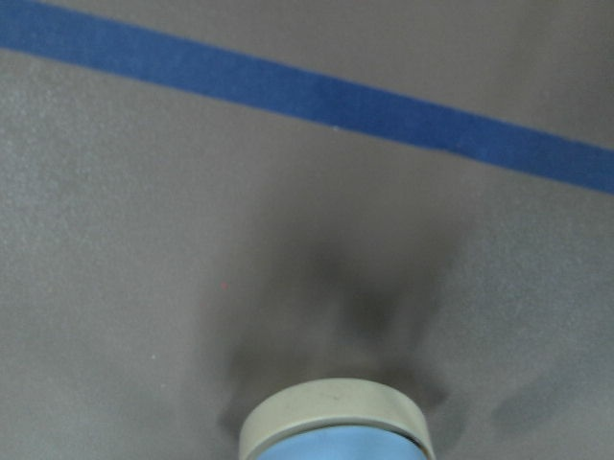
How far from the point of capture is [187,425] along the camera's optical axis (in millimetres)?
160

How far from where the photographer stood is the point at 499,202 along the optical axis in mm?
117

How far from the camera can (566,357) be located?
14.7 centimetres

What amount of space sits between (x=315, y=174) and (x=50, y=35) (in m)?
0.065

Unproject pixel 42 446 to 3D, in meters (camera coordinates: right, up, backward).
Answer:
(-0.098, -0.079, -0.164)

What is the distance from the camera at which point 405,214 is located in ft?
0.386

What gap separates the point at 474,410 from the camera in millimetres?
160

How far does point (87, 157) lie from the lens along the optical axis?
107 mm

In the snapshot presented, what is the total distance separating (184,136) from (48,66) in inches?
1.24

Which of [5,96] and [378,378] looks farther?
[378,378]

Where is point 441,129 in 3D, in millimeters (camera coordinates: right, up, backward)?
(32, 24, -106)

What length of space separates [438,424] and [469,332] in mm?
46

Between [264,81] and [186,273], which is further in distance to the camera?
[186,273]

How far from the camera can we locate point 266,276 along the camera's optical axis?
5.00 inches

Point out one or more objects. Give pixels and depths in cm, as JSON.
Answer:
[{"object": "bell", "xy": [336, 432], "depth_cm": 13.5}]

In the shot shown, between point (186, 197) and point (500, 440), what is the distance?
5.82 inches

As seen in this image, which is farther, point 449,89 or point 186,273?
point 186,273

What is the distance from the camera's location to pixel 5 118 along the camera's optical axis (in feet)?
0.333
